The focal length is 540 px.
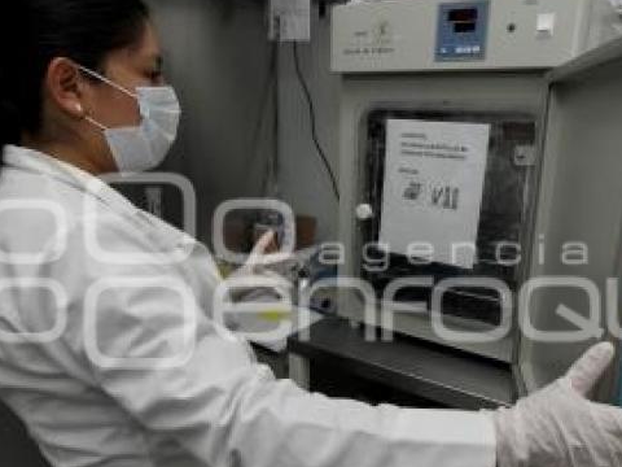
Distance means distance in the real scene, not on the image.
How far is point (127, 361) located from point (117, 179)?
905 millimetres

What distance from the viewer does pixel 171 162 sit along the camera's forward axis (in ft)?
5.37

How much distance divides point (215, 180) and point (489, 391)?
113 cm

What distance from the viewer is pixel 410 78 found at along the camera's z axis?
40.4 inches

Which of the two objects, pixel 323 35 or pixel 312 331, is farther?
pixel 323 35

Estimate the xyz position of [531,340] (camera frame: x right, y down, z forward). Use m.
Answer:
(0.38, 0.19, 0.90)

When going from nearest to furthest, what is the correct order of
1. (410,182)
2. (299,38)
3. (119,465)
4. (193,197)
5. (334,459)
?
1. (334,459)
2. (119,465)
3. (410,182)
4. (299,38)
5. (193,197)

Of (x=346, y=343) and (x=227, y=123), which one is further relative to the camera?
(x=227, y=123)

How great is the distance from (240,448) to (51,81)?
1.66 feet

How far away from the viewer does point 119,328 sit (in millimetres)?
583

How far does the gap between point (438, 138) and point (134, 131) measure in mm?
549

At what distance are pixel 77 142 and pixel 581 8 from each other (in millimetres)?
749

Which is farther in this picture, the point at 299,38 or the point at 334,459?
the point at 299,38

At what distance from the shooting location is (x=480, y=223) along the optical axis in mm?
1029

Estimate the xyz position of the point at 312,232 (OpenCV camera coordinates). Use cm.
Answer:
(1, 0, 179)

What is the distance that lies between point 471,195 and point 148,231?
581 mm

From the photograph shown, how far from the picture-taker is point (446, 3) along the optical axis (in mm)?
926

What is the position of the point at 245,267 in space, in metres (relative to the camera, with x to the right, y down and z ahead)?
(-0.15, 0.08, 1.31)

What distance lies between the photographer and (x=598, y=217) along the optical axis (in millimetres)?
699

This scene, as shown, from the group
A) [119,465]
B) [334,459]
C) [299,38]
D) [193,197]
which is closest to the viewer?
[334,459]

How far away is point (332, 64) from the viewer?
1093 mm

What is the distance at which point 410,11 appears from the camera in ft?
3.21

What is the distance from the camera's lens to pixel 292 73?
5.92ft
